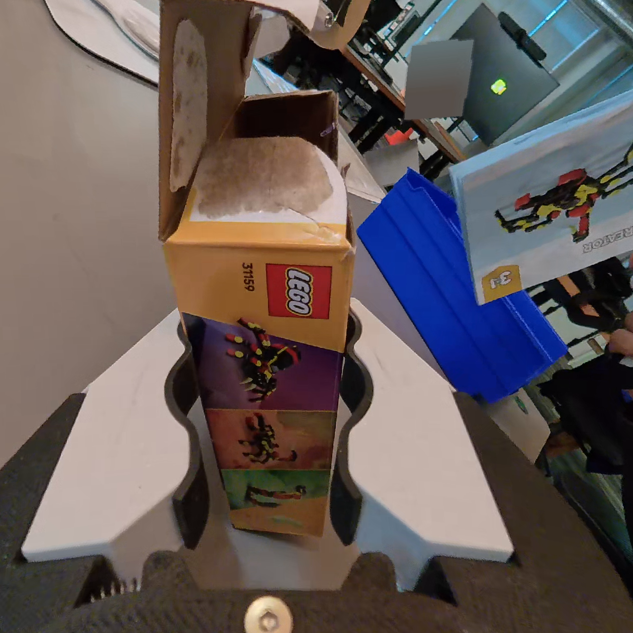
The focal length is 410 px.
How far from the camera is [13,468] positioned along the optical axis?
0.07 metres

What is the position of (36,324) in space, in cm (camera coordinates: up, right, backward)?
(-0.4, -13.0, -17.4)

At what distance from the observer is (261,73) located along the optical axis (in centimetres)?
70.2

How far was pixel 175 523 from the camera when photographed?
6.4cm

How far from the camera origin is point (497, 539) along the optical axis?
0.211ft

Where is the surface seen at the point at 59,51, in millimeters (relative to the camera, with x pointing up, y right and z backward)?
(208, -206, -318)

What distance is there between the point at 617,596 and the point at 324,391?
0.08 metres

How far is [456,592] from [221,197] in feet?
0.30

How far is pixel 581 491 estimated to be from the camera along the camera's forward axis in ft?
1.49

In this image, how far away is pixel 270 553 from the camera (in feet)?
0.63

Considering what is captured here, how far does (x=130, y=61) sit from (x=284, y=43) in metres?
2.52

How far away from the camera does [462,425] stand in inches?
3.43

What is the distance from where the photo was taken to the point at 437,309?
1.672 feet

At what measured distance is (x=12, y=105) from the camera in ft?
0.81

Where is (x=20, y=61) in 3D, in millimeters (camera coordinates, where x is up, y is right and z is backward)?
(175, -208, -276)
